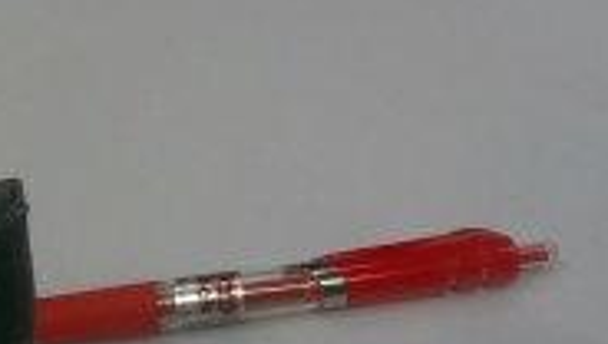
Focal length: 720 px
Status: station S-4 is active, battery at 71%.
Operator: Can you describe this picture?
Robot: A red pen with a clear middle section lies on a plain grey surface, with a dark object at the left edge.
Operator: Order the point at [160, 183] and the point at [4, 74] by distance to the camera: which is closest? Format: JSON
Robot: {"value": "point at [160, 183]"}
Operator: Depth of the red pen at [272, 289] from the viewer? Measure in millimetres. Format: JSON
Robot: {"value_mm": 168}
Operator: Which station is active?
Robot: Station S-4
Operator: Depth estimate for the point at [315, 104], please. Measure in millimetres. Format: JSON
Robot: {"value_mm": 229}
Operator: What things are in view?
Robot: A red pen and part of a dark object, which may be a gripper finger, on a grey surface.
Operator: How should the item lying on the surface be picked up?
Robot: Grip it gently across its barrel, and avoid pressing the button at its end.
